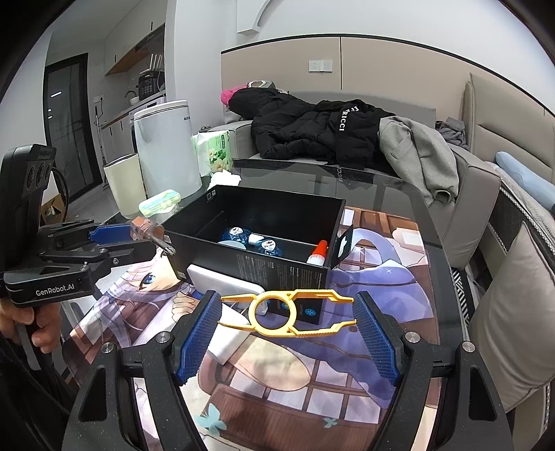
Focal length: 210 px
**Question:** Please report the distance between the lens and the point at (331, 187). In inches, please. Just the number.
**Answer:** 18.2

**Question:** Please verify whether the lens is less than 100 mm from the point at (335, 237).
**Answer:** no

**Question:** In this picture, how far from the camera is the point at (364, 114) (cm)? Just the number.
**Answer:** 71.2

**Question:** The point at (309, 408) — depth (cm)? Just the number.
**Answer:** 12.3

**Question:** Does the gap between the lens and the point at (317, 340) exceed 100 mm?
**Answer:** yes

